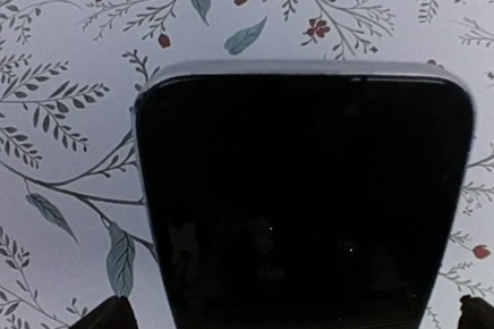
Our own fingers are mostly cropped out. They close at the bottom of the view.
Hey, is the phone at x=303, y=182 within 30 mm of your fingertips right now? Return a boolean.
false
